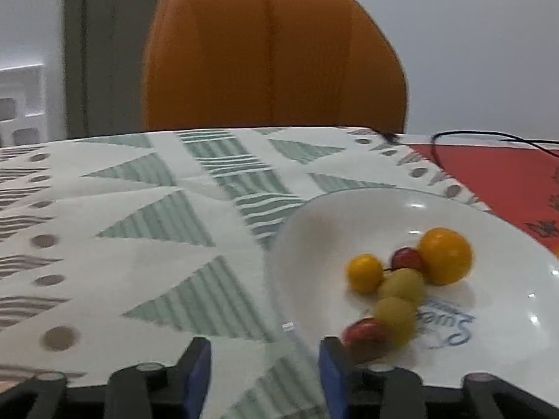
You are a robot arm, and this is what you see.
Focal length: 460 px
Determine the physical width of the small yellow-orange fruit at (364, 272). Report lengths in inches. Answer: 0.9 inches.
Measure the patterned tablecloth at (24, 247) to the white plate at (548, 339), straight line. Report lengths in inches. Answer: 13.1 inches.
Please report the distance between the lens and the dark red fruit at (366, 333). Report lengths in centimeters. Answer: 21.9 centimeters.
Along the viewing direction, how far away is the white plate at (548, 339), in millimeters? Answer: 236 millimeters.
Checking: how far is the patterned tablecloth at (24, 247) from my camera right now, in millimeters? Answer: 267 millimeters.
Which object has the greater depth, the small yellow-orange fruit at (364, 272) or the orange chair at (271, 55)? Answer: The orange chair.
